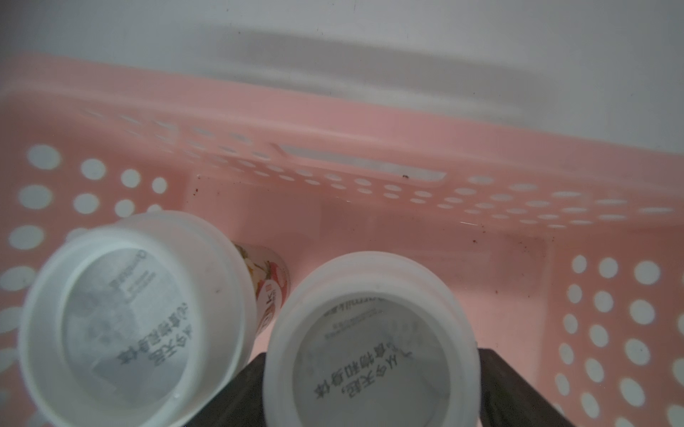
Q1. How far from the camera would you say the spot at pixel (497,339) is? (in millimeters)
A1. 148 mm.

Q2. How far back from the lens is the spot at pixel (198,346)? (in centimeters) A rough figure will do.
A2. 8 cm.

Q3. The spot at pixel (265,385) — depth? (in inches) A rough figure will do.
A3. 3 in.

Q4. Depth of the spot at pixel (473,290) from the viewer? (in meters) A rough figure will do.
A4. 0.15 m.

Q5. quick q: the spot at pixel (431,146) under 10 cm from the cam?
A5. Yes.

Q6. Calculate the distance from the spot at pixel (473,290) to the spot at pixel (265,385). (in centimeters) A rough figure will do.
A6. 13 cm.

